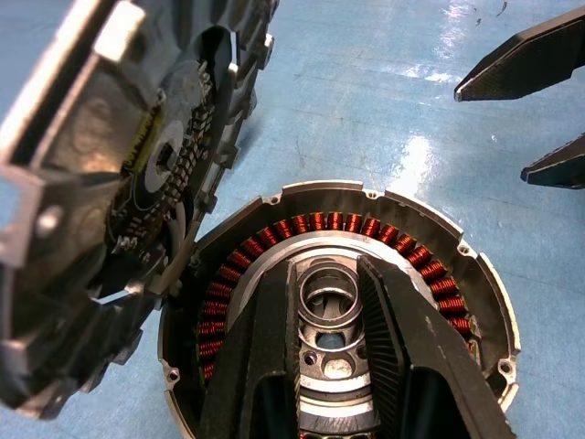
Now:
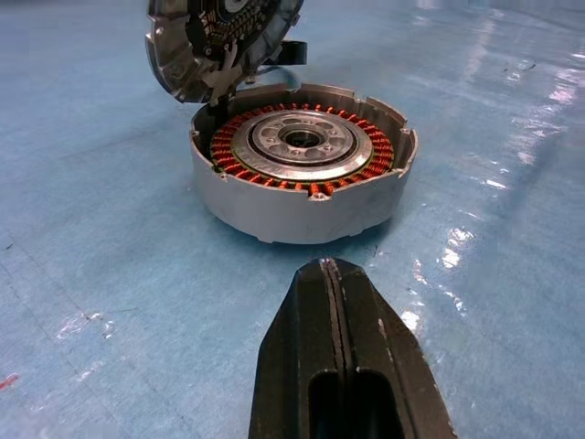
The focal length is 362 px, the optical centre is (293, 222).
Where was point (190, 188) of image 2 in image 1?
hidden
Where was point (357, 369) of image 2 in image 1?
on the gripper
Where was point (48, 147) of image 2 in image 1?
out of view
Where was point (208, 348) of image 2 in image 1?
out of view
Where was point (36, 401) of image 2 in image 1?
out of view
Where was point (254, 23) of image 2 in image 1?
[197, 155]
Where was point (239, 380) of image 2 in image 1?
out of view
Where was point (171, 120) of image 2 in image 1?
hidden
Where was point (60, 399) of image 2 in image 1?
out of view
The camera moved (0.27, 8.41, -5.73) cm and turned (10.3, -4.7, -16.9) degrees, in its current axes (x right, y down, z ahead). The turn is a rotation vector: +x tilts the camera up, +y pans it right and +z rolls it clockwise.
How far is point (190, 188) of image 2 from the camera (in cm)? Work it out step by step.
Match in image 1: hidden, so can't triangulate
Depth by eye ≈ 16.9 cm
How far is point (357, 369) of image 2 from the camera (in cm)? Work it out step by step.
Match in image 1: it moves with the camera, so can't triangulate
Depth by eye ≈ 6.1 cm
